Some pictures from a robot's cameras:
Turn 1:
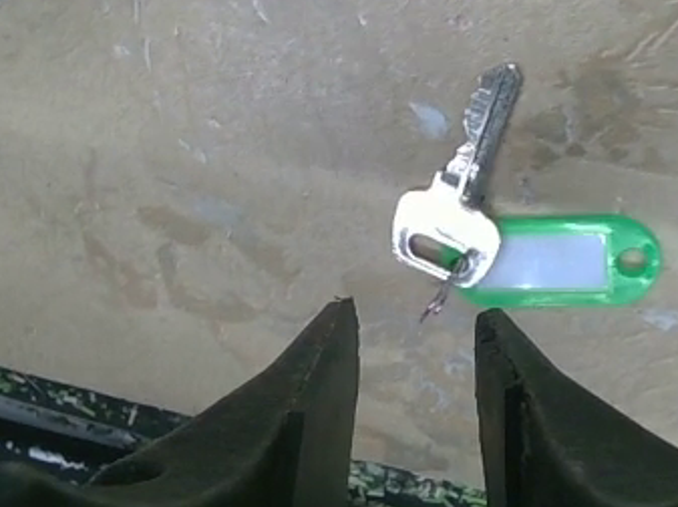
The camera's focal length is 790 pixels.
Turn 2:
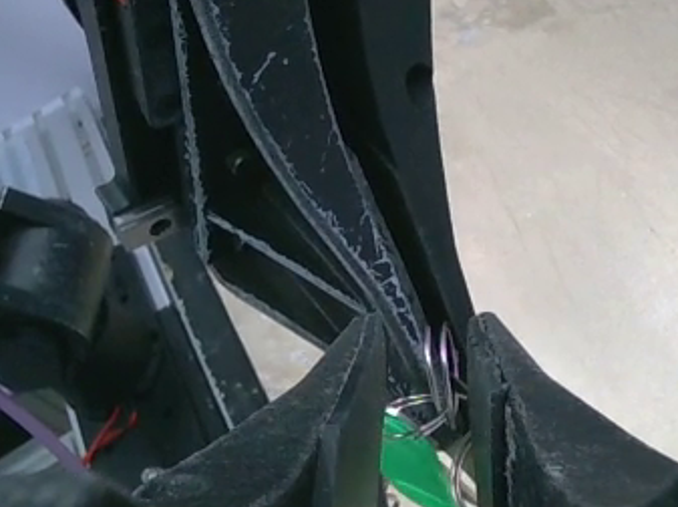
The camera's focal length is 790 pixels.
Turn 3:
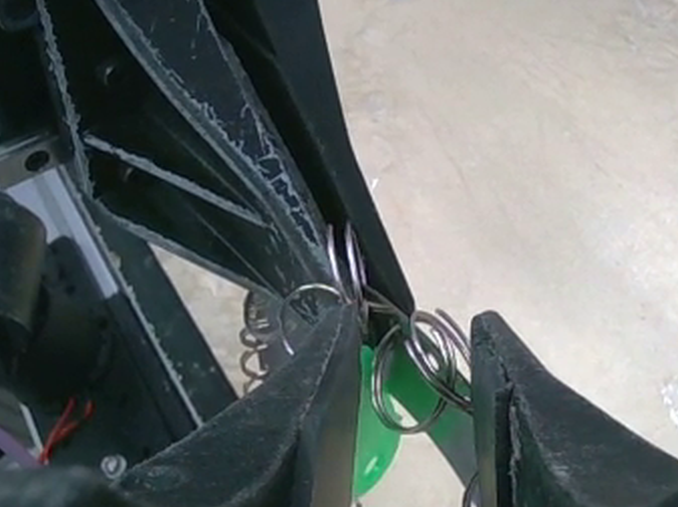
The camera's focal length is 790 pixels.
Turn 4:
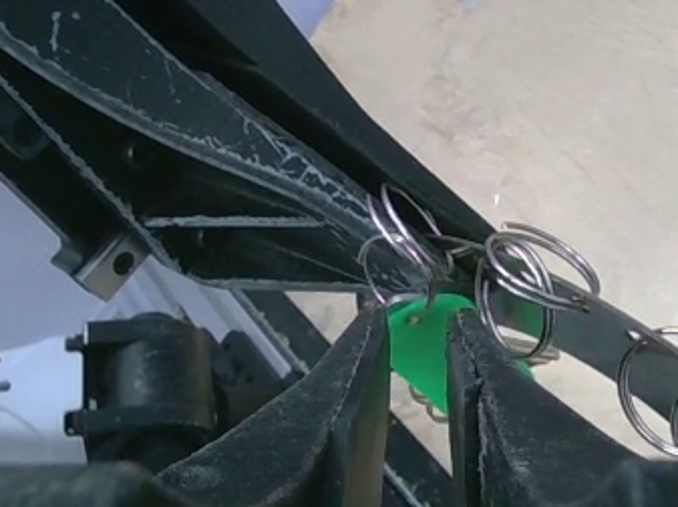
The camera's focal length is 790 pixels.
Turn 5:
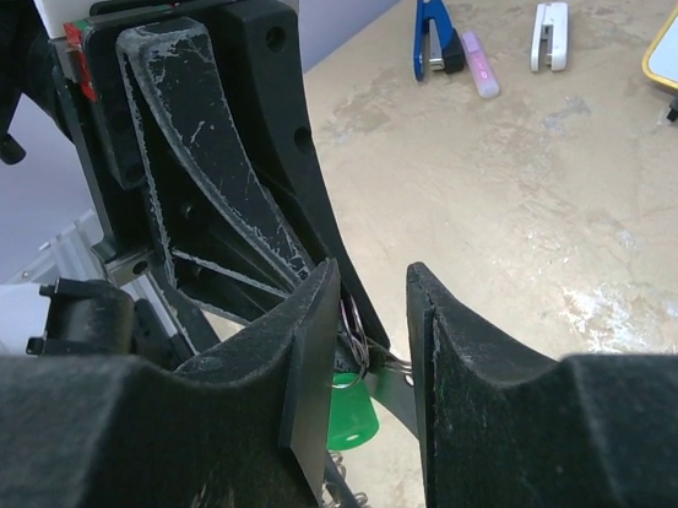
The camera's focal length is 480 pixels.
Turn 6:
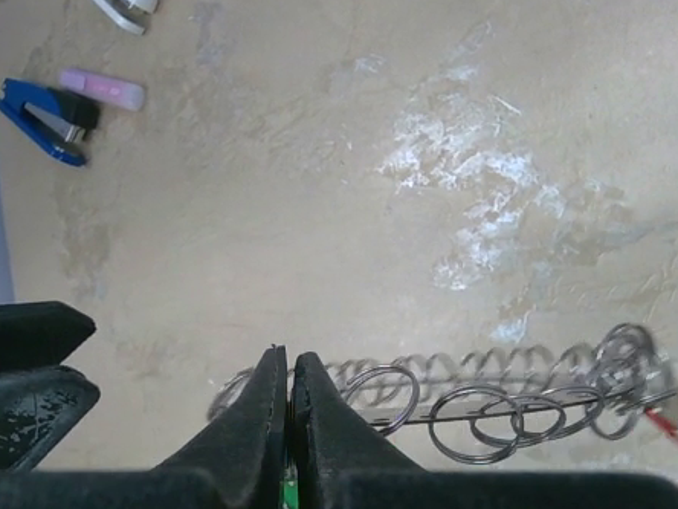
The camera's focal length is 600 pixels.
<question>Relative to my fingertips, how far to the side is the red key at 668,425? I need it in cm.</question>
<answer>It comes to 20.5 cm to the right.</answer>
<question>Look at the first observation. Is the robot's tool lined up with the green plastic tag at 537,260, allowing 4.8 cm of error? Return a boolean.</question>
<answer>true</answer>
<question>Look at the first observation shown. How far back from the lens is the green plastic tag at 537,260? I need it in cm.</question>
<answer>18.0 cm or so.</answer>
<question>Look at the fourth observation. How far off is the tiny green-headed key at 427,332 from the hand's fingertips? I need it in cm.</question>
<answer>Around 1.0 cm, I'd say.</answer>
